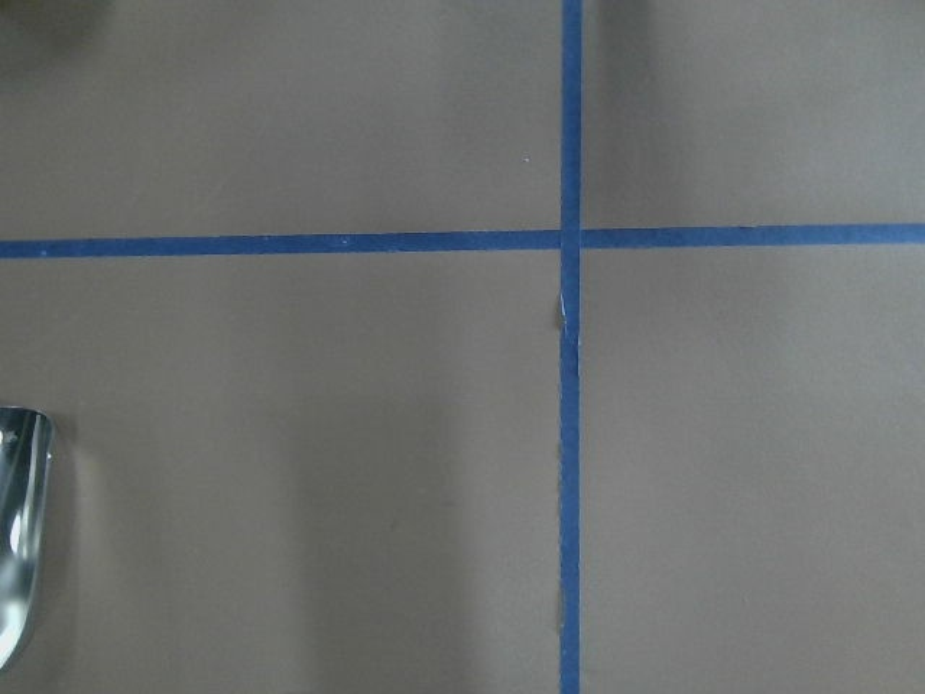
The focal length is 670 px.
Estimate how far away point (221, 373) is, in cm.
36.1
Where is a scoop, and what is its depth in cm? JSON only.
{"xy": [16, 534], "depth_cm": 35.4}
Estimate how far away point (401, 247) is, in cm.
35.2
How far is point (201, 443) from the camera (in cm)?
36.2
